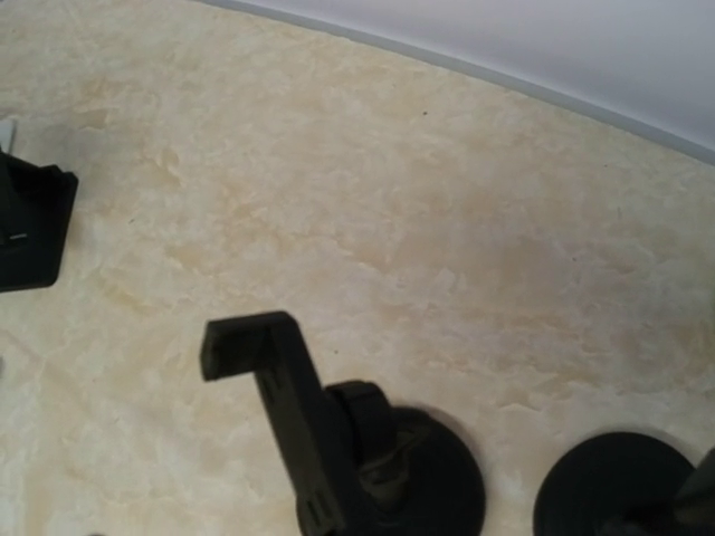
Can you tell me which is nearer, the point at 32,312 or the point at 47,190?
the point at 32,312

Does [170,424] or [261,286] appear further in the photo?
[261,286]

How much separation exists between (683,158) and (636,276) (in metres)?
0.132

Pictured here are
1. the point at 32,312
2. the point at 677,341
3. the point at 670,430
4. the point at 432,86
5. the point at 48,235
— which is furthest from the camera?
the point at 432,86

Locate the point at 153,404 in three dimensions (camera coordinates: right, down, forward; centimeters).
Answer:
(-13.6, 9.4, 37.4)

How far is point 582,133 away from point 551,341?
0.637 feet

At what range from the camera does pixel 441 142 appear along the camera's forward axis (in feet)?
1.523

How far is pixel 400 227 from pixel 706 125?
0.290m

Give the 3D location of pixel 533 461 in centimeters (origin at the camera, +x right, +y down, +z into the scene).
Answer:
(11.2, 12.0, 33.4)

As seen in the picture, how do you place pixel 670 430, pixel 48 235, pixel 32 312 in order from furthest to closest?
pixel 48 235 > pixel 32 312 > pixel 670 430

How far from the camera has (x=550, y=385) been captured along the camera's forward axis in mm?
356

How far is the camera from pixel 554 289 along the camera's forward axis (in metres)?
0.389

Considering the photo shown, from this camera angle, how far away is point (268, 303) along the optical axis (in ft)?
1.330

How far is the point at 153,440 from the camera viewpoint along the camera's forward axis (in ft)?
1.186

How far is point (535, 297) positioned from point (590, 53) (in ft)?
0.754

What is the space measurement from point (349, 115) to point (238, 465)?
302 millimetres

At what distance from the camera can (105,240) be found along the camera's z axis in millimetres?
447

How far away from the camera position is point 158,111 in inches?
20.35

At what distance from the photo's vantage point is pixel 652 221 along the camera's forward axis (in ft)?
1.339

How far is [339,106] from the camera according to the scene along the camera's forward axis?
49.5cm

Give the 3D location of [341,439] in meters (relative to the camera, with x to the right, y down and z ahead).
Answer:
(-0.003, 0.043, 0.141)

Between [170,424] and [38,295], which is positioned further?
[38,295]

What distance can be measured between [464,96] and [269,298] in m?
0.249
